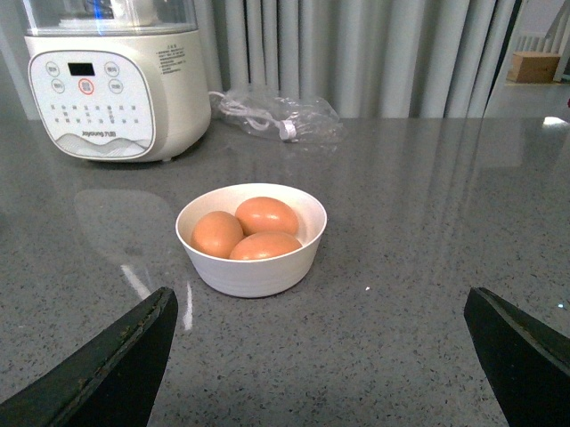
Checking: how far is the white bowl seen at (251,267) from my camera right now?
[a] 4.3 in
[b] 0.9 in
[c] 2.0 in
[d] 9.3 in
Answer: [d]
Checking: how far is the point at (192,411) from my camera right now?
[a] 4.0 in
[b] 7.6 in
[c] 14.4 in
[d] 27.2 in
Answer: [b]
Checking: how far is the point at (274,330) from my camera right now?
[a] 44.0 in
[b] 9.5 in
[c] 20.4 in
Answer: [b]
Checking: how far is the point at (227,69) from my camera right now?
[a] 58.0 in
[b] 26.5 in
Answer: [b]
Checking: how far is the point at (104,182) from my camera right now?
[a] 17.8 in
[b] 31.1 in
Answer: [a]
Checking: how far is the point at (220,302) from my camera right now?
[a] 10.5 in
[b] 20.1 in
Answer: [a]
